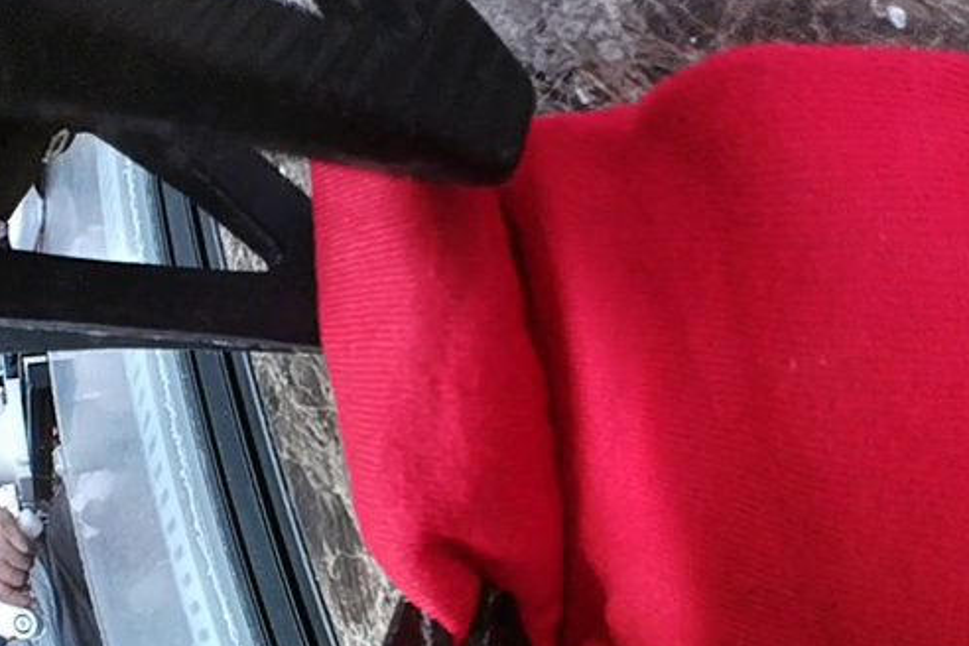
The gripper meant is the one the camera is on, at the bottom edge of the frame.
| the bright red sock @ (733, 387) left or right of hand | right |
